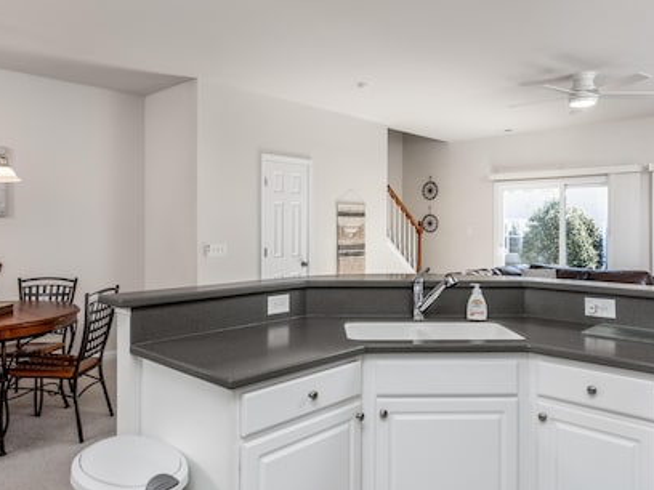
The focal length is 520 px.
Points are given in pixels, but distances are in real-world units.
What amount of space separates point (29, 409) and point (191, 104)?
114 inches

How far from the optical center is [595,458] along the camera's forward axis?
179 centimetres

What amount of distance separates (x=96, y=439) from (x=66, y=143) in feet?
9.89

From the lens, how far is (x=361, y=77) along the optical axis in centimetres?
482

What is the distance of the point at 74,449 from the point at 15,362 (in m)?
1.21

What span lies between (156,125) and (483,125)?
4259 millimetres

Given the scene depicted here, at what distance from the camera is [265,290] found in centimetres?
247

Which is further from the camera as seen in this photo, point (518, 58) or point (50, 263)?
point (50, 263)

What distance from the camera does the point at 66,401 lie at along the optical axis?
3838 mm

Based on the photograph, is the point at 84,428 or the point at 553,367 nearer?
the point at 553,367

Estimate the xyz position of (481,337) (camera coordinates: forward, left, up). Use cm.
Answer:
(214, -64, -38)

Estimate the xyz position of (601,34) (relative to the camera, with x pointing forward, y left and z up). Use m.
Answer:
(3.67, -1.99, 1.53)

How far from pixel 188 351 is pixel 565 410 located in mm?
1386

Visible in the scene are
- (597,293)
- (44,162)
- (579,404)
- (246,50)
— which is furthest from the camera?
(44,162)

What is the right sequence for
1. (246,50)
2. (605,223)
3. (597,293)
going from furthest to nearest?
(605,223) > (246,50) > (597,293)

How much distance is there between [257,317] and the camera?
2444mm

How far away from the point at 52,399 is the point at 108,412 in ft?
2.27

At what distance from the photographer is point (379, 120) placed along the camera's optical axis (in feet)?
22.0

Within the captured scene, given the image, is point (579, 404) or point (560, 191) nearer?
point (579, 404)

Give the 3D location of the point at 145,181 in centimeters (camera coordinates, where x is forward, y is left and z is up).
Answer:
(553, 193, 68)

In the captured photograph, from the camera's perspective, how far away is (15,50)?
13.5ft

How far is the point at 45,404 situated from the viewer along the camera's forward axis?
4.02 metres

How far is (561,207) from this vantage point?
23.9ft
